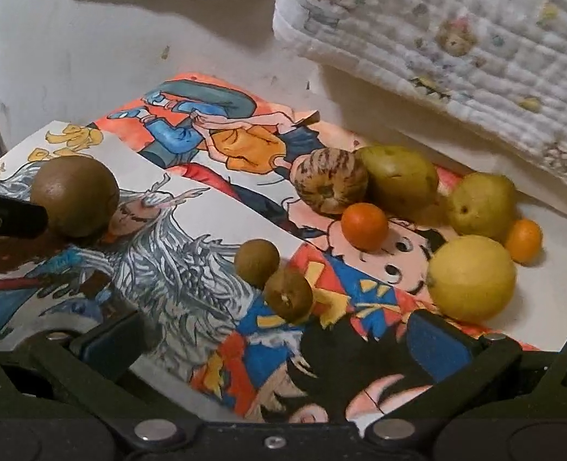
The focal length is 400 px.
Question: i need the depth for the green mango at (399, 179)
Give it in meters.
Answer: 0.293 m

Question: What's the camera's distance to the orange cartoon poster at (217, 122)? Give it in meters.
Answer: 0.376 m

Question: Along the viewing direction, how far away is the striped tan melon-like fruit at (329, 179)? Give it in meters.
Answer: 0.285 m

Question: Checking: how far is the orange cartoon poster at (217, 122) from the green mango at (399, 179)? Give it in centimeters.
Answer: 18.3 cm

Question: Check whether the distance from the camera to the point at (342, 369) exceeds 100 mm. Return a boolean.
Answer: true

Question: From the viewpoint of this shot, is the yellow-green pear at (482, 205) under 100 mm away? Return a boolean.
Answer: false

